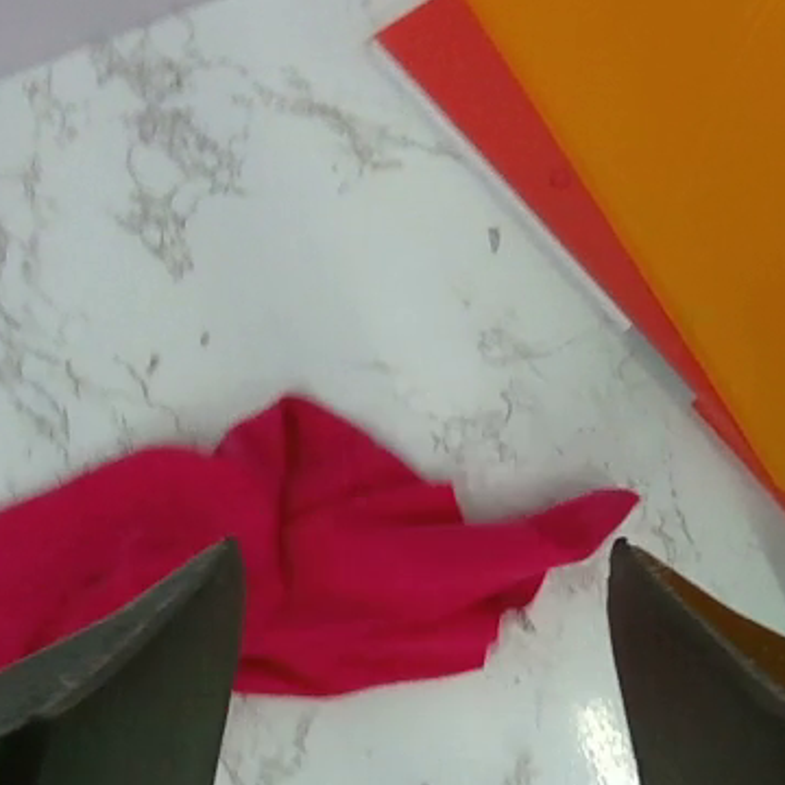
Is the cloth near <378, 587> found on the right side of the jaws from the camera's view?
nope
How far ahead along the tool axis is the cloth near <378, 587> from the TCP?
The forward offset of the cloth near <378, 587> from the gripper's fingertips along the approach axis is 10.0 cm.
